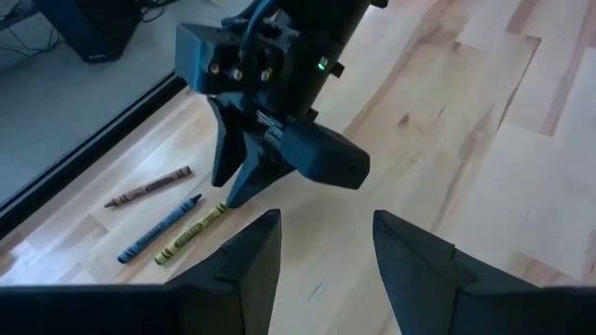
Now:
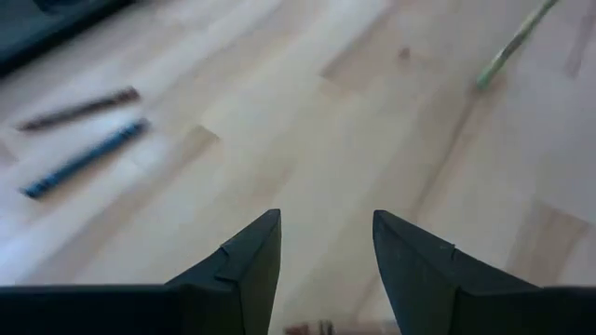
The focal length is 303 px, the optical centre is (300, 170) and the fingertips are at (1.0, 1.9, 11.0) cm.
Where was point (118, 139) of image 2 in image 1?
[181, 213]
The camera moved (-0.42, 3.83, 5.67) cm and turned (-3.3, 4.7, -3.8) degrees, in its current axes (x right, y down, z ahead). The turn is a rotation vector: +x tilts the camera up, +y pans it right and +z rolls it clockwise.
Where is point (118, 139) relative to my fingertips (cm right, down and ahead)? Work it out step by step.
In image 1: (181, 213)
Lens distortion: small
Corrected for the turn = (181, 213) rotated by (3.3, -4.7, 3.8) degrees = (150, 188)
Parallax in y = 188 - 139 = 49 px
Pixels from centre = 188 - 170 = 18 px
Depth = (focal length * move down - pixels from centre * move ahead) / parallax = (303 * 3.83 - 18 * 5.67) / 49 = (1160.49 - 102.06) / 49 = 1058.43 / 49 = 21.6 cm
Right of the camera = (x - centre x) * depth / focal length = (118 - 300) * 21.6 / 303 = -13.0 cm
Down from the camera = (y - centre y) * depth / focal length = (139 - 170) * 21.6 / 303 = -2.2 cm
From the fingertips = (right, down, depth) - fingertips = (-13.0, -2.2, 21.6) - (1.0, 1.9, 11.0) = (-14.0, -4.1, 10.6) cm
Between the fingers? no
